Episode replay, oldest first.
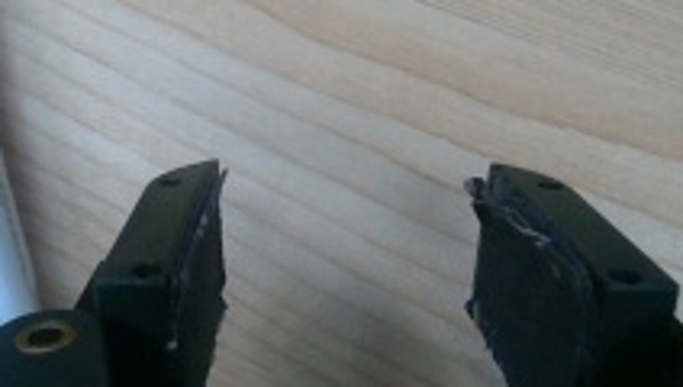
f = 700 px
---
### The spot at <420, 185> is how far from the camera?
Along the camera's viewing axis, the spot at <420, 185> is 13.7 cm out.

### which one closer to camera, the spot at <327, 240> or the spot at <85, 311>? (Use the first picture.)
Comparing the spot at <327, 240> and the spot at <85, 311>, the smaller distance from the camera belongs to the spot at <85, 311>.

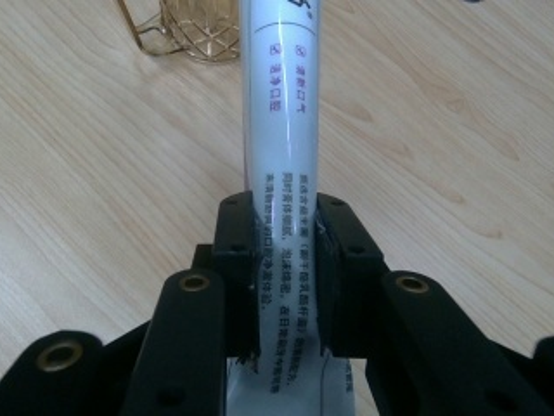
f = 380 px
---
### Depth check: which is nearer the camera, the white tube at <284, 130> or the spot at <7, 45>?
The nearer to the camera, of the white tube at <284, 130> and the spot at <7, 45>, is the white tube at <284, 130>.

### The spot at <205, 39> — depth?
Measured from the camera, the spot at <205, 39> is 25.9 cm away.

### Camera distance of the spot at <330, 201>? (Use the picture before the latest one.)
The range from the camera to the spot at <330, 201> is 13.5 cm.

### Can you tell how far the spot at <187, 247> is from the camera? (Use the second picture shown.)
The range from the camera to the spot at <187, 247> is 22.3 cm.

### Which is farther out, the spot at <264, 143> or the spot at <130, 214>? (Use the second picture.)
Between the spot at <264, 143> and the spot at <130, 214>, the more distant from the lens is the spot at <130, 214>.

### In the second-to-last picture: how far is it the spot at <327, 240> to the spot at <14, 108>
In the real scene, the spot at <327, 240> and the spot at <14, 108> are separated by 7.1 cm, point to point.

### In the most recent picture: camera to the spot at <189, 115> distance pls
Looking through the camera, the spot at <189, 115> is about 24.6 cm away.

